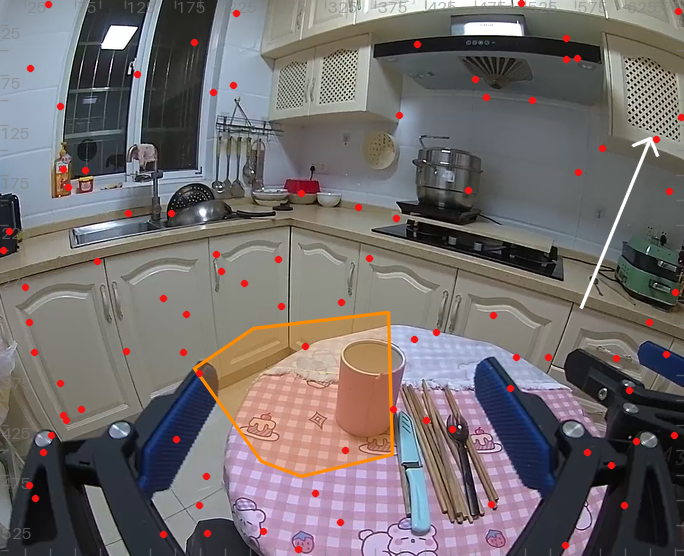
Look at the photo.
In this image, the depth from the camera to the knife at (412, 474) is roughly 12.2 inches.
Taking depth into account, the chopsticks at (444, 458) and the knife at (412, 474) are 2.0 inches apart.
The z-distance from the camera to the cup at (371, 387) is 13.9 inches.
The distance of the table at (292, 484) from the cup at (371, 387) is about 5.9 inches.
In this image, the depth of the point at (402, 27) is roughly 43.2 inches.
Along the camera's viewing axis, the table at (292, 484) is 11.7 inches out.
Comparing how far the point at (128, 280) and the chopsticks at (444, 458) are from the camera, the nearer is the chopsticks at (444, 458).
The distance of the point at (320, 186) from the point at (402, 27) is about 46.4 inches.
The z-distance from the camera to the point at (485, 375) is 4.1 inches.
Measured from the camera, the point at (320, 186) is 80.7 inches away.
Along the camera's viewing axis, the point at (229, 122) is 63.0 inches out.
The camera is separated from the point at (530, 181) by 48.4 inches.
